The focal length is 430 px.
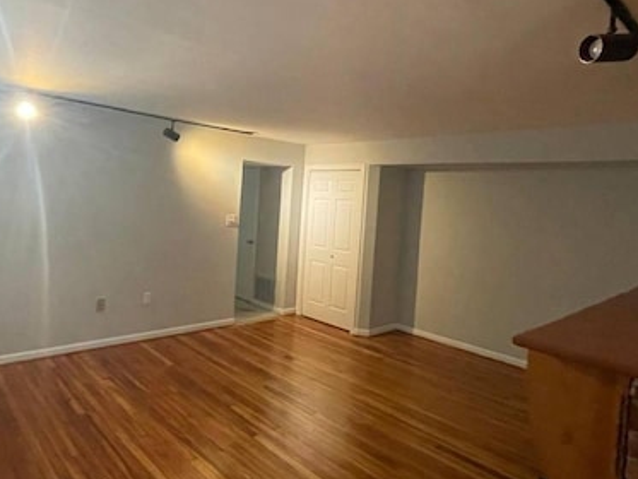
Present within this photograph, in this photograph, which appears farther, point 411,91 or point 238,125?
point 238,125

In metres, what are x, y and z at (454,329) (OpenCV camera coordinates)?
(1.51, 1.01, 5.28)

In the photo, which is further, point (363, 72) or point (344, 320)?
point (344, 320)

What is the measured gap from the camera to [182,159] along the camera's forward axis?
455cm

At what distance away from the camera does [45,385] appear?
10.7ft

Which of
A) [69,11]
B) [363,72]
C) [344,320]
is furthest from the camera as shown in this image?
[344,320]

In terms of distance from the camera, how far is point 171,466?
8.11 ft

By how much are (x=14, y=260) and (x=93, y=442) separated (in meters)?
1.89

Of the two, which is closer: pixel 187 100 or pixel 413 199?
pixel 187 100

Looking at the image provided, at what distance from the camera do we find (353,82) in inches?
109

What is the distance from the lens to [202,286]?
4.95m

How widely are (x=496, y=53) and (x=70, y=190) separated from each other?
141 inches

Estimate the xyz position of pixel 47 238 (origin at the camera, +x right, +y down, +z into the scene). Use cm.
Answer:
(-248, -2, 368)

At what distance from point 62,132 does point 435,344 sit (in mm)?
4545

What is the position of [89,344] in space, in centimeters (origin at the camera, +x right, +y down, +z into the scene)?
(-226, 101, 407)

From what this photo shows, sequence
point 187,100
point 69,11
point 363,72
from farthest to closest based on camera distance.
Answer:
point 187,100 > point 363,72 > point 69,11

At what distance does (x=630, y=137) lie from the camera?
363 centimetres

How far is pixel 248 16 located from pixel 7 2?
107 cm

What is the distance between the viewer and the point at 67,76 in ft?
9.32

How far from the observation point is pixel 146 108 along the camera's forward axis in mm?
3848

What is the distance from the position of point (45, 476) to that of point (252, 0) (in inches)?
103

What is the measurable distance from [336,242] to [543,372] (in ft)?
13.8

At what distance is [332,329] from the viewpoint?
5.49 metres
